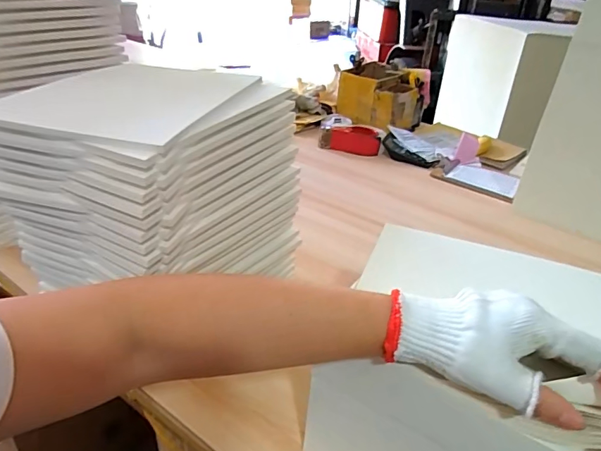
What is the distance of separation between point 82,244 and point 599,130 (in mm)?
873

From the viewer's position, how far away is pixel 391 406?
14.61 inches

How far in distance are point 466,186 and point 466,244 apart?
1.956 feet

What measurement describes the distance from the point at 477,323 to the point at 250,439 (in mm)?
296

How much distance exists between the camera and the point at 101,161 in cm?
39.9

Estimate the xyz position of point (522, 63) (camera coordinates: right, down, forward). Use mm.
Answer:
(945, -689, 1841)

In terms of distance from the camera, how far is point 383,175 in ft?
3.582

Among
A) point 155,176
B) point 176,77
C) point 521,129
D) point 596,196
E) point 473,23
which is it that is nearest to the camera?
point 155,176

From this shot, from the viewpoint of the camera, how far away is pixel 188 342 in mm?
315

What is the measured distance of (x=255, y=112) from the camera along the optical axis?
510 millimetres

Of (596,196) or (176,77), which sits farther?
(596,196)

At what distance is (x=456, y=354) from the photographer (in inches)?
11.62

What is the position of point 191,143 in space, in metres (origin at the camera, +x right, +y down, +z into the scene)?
(-0.100, -0.076, 0.425)

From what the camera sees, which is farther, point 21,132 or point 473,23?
point 473,23

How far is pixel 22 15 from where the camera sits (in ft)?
2.066

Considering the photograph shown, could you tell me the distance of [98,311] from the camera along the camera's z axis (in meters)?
0.296

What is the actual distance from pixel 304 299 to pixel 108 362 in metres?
0.133

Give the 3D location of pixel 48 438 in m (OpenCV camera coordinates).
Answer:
(-0.607, 0.517, 1.141)

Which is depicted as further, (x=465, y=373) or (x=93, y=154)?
(x=93, y=154)

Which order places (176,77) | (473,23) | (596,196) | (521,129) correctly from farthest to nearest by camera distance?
1. (473,23)
2. (521,129)
3. (596,196)
4. (176,77)

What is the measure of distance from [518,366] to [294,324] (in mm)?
153

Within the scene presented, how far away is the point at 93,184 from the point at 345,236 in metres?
0.514

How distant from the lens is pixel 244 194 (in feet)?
1.747
